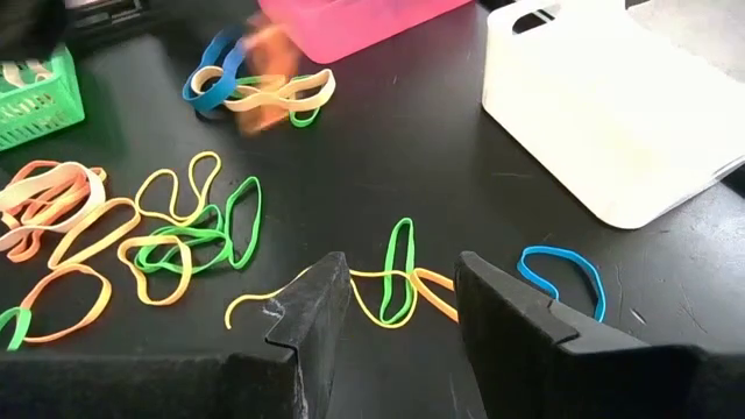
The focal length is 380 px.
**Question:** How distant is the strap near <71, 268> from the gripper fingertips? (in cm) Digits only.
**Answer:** 29.7

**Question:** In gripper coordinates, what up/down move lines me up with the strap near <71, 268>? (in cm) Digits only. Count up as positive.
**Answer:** -8.8

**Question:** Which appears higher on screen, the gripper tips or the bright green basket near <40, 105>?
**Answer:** the bright green basket near <40, 105>

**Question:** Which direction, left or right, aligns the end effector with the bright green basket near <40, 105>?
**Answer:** left

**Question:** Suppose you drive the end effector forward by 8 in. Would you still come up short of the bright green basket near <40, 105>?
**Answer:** yes

